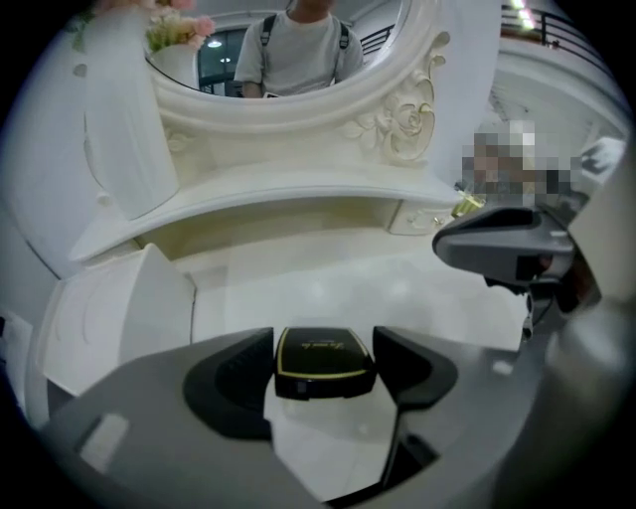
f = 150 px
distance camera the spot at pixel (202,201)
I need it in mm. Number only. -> 130
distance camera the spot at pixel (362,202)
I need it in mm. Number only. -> 309
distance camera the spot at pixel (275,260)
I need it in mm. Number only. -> 202
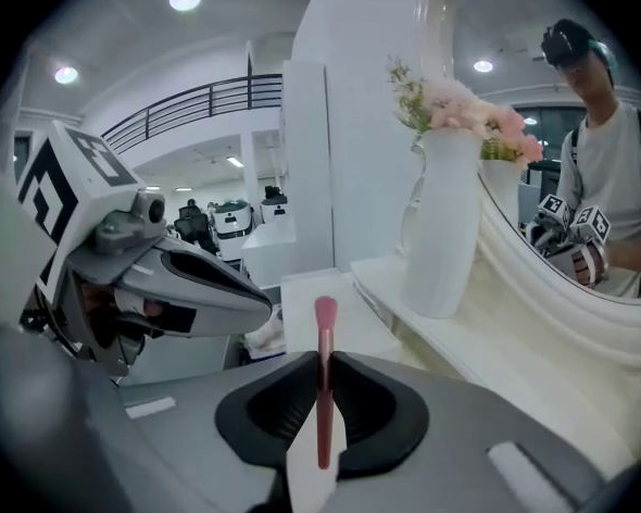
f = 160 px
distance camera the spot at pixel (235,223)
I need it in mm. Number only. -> 2108
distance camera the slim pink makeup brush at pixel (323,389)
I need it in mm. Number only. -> 96
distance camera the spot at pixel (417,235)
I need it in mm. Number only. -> 213
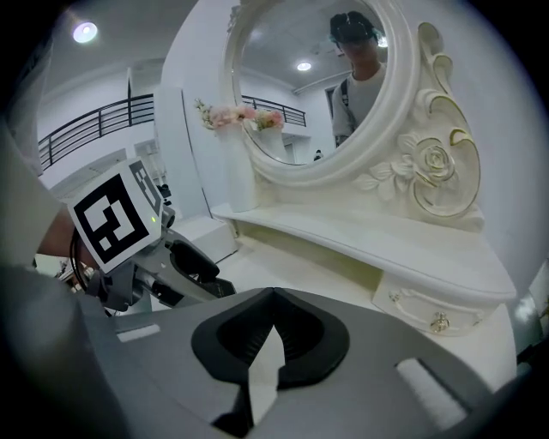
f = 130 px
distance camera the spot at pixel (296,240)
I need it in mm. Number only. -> 345
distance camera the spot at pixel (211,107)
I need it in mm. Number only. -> 259
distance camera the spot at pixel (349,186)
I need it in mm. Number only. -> 222
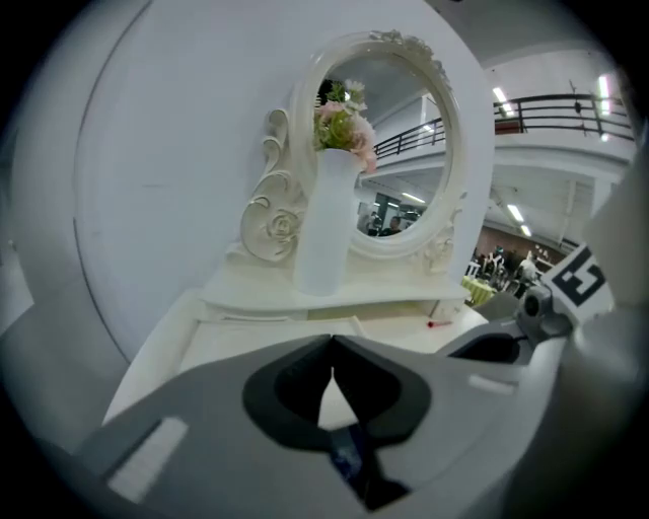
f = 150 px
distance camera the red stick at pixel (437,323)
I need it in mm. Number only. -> 373
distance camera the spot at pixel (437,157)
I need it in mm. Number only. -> 2616
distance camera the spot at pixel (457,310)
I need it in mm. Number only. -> 404
